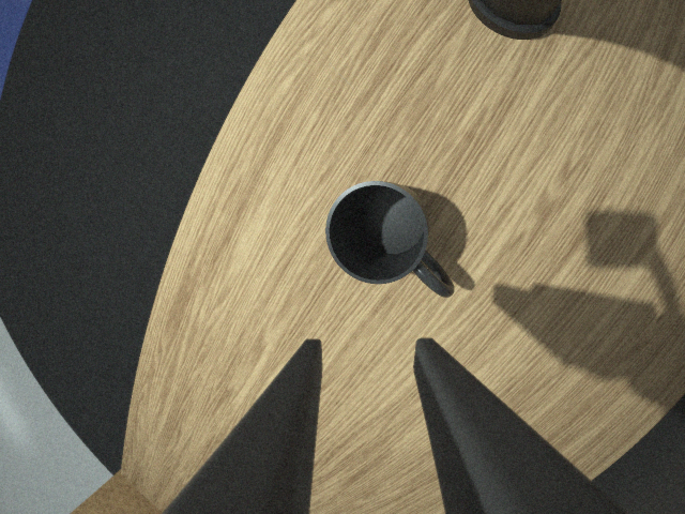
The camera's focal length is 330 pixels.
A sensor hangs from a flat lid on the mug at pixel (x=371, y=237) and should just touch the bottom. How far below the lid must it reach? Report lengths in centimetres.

8

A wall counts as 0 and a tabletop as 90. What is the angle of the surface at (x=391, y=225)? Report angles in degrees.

90

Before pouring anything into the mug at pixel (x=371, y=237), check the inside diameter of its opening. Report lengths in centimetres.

7

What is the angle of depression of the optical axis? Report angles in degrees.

69

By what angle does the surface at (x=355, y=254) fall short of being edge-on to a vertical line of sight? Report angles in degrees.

2

